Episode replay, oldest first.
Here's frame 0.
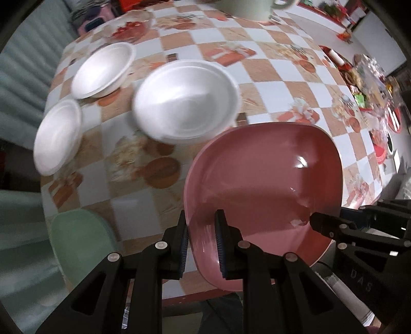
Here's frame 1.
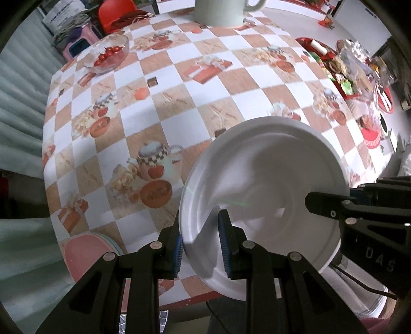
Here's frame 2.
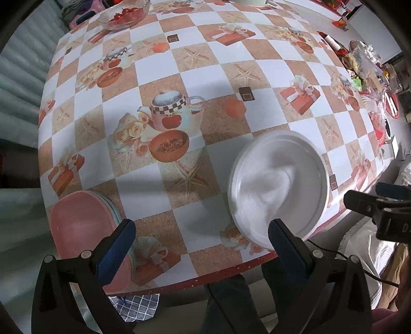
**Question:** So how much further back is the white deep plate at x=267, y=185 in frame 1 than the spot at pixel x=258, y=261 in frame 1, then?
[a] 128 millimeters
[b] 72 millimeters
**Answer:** b

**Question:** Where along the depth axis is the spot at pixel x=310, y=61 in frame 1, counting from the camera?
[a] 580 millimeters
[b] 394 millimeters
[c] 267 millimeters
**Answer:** c

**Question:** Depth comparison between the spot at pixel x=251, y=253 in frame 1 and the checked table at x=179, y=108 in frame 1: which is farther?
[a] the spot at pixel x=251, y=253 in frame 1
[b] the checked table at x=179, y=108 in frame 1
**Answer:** b

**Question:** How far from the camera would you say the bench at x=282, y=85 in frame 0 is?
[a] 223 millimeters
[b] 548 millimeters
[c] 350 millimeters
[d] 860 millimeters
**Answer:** a

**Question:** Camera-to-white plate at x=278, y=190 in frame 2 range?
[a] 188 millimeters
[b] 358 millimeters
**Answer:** a

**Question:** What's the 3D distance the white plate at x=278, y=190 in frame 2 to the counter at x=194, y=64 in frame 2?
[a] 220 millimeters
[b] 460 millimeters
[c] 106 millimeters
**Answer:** a

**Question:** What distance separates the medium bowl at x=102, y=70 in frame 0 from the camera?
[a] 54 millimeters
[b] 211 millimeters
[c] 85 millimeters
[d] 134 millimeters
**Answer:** b

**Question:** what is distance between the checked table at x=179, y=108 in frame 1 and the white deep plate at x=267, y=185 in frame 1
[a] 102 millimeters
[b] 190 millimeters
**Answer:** b

